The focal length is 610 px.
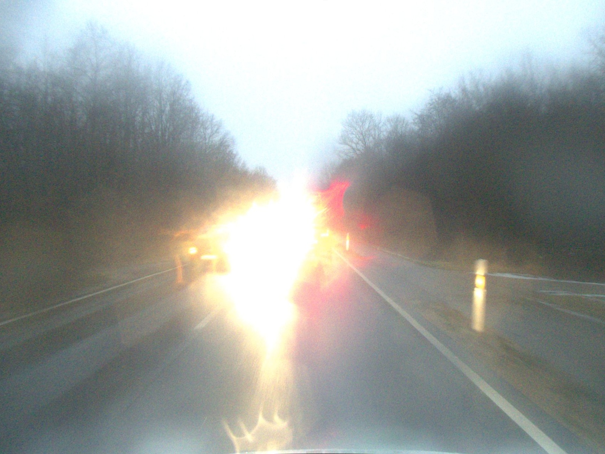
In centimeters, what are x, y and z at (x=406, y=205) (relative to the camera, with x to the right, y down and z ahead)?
(952, -188, 5580)

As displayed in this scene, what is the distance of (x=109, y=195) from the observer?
3457 cm

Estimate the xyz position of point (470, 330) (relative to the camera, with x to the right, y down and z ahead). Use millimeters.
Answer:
(2616, 1528, 9402)

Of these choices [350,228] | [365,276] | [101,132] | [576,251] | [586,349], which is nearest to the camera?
[586,349]

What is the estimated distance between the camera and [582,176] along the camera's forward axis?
31571mm

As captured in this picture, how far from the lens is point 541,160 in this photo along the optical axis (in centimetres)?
2699

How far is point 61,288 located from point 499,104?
18.8 meters

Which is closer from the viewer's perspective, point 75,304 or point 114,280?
point 75,304

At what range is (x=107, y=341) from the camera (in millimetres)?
8142

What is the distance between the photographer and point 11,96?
2464cm

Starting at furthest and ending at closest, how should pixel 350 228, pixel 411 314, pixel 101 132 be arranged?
pixel 350 228 → pixel 101 132 → pixel 411 314

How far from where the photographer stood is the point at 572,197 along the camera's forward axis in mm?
26938

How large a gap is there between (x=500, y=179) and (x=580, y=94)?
6.90 m

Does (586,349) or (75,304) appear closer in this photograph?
(586,349)

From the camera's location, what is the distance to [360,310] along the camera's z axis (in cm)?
1111

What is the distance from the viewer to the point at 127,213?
115 ft

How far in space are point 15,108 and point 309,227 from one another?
1262 cm

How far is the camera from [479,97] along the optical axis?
30.7 metres

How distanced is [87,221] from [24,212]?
9.83 metres

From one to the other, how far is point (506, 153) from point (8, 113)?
2272 centimetres

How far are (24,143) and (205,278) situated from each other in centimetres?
966

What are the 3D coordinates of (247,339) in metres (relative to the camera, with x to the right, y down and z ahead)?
(-0.74, 1.44, 8.24)

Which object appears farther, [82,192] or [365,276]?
[82,192]
